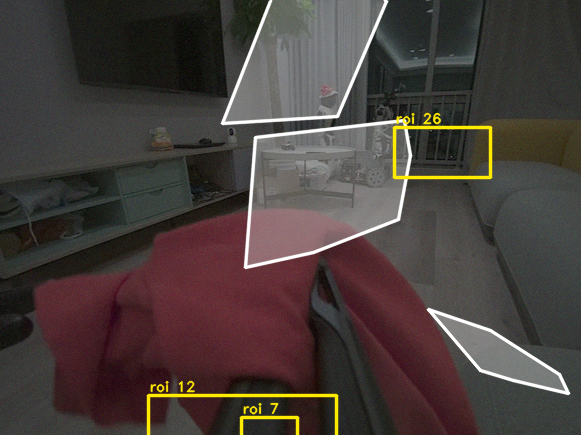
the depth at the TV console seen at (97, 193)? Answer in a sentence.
The TV console seen at (97, 193) lies at roughly 1.61 m from the camera.
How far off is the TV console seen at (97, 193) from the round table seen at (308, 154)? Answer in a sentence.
As the crow flies, the round table seen at (308, 154) to the TV console seen at (97, 193) is 1.38 m.
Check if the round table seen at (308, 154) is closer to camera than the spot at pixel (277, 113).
Yes.
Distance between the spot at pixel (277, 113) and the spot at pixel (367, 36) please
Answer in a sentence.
The vector from the spot at pixel (277, 113) to the spot at pixel (367, 36) has a length of 1.52 m.
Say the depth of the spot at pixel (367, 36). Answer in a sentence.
The camera is separated from the spot at pixel (367, 36) by 3.42 m.
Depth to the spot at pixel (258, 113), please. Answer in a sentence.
The spot at pixel (258, 113) lies at roughly 3.09 m from the camera.
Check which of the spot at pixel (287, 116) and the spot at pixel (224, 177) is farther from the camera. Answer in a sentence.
Ranking the spot at pixel (287, 116) and the spot at pixel (224, 177) by depth, the farther comes out as the spot at pixel (287, 116).
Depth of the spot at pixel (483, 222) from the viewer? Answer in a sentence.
Judging by eye, the spot at pixel (483, 222) is 1.67 m from the camera.
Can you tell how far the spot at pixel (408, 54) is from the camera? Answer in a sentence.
The camera sees the spot at pixel (408, 54) at a depth of 3.49 m.
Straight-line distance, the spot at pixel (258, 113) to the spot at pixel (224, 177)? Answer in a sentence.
The spot at pixel (224, 177) lies at a distance from the spot at pixel (258, 113) of about 1.07 m.
